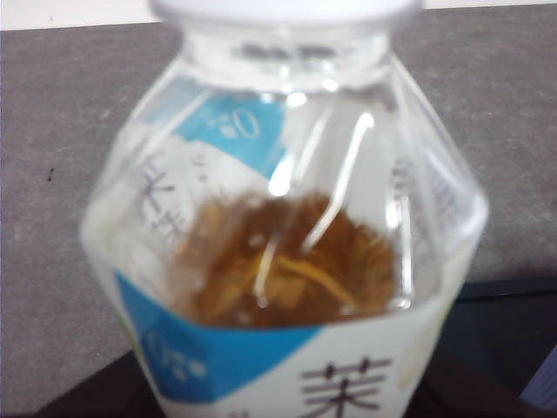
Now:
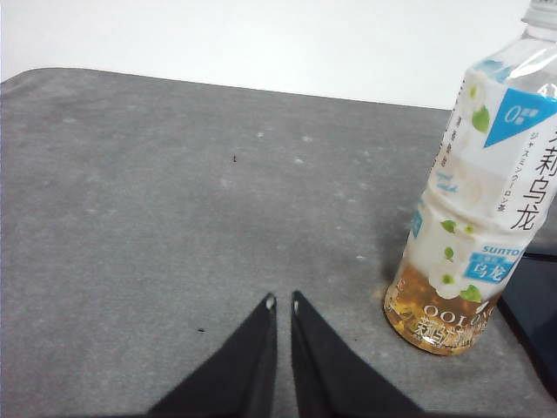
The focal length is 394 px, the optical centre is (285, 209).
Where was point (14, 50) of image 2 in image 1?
out of view
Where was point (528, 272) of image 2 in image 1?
[459, 336]
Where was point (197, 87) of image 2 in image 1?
[38, 38]
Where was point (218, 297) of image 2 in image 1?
out of view
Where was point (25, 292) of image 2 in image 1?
out of view
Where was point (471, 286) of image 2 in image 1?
out of view
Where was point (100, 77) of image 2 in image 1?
out of view
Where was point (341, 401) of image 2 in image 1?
on the gripper
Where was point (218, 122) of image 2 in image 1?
[48, 101]
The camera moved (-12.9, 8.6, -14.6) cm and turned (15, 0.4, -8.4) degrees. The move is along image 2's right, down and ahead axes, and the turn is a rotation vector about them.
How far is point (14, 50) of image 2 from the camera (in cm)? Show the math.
Match in image 1: out of view, so can't triangulate
Depth by eye ≈ 63.7 cm
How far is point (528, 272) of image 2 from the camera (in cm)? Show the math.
Match in image 1: (459, 336)
Lens distortion: small
Corrected for the turn = (459, 336) rotated by (-15, -0.4, 8.4) degrees = (449, 492)
Disparity in y = 492 - 272 = 220 px
Pixels from centre = 492 - 209 = 283 px
Depth = (focal length × move down - pixels from centre × move ahead) / disparity = (394 × 8.6 - 283 × (-14.6)) / 220 = (3388.4 - (-4131.8)) / 220 = 7520.2 / 220 = 34.2 cm
